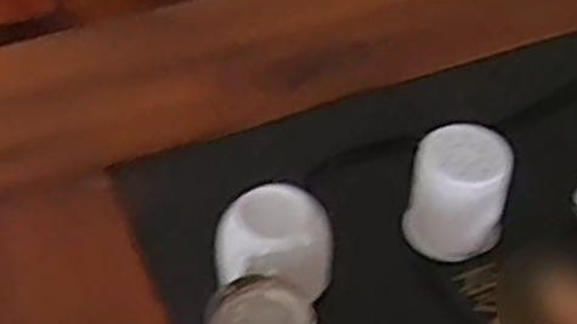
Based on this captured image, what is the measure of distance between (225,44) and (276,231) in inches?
10.03

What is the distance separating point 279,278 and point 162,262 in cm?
18.1

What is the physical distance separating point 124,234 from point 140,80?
145 millimetres

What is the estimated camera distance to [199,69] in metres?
0.74

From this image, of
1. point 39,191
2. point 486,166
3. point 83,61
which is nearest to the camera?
point 486,166

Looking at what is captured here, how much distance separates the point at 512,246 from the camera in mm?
832

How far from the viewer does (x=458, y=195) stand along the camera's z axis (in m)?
0.59

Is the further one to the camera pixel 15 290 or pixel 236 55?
pixel 236 55

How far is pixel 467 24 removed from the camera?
33.40 inches

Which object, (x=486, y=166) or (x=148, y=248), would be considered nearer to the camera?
(x=486, y=166)

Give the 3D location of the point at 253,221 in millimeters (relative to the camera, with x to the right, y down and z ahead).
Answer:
(-23, 39, 569)

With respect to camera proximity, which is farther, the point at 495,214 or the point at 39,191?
the point at 39,191

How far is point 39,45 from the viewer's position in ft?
2.55

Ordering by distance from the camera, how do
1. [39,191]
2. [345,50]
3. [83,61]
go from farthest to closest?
[345,50], [83,61], [39,191]

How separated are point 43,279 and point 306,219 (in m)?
0.19

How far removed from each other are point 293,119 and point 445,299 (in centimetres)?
22.9

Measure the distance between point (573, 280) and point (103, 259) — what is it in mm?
444

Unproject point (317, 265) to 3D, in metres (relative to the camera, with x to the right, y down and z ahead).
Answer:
(0.019, 0.069, 0.575)

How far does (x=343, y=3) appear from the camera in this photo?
2.747 feet

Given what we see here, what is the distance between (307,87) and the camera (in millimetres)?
772

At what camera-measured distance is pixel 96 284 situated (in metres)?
0.61

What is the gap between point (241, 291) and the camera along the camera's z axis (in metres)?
0.54

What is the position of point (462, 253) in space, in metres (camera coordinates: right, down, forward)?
(0.130, 0.068, 0.641)
